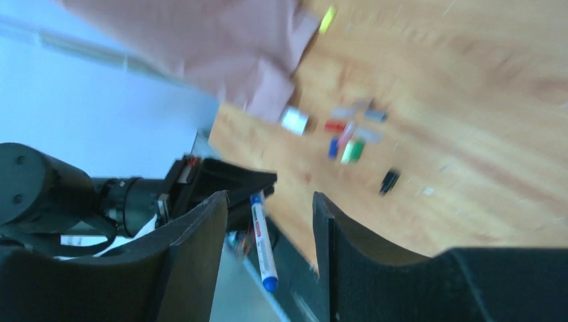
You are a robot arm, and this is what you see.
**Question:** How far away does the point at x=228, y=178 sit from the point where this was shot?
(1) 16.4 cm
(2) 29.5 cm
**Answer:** 2

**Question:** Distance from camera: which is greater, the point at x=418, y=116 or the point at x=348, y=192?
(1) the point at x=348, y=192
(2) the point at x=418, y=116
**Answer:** 1

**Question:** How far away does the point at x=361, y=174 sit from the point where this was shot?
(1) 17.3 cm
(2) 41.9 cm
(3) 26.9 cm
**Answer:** 2

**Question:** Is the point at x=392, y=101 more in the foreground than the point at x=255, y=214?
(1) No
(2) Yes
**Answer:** 1

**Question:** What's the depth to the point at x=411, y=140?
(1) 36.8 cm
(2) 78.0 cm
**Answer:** 1

